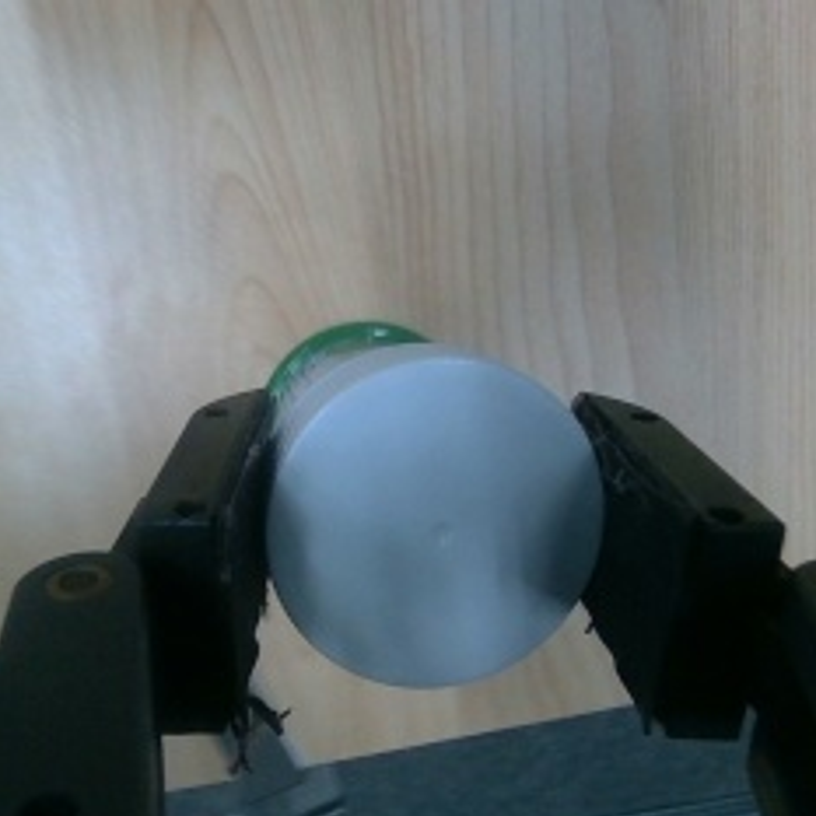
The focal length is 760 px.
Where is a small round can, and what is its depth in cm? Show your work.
Location: (429, 534)
Endpoints: (421, 689), (450, 346)
Apparent span = √((450 − 421)² + (689 − 346)²) = 344 px
Real span ≈ 4.0 cm
Distance from the camera = focal length × real span / apparent span = 760 × 4.0 / 344 = 8.8 cm
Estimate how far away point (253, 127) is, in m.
0.210
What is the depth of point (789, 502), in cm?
25.0
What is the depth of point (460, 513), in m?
0.086
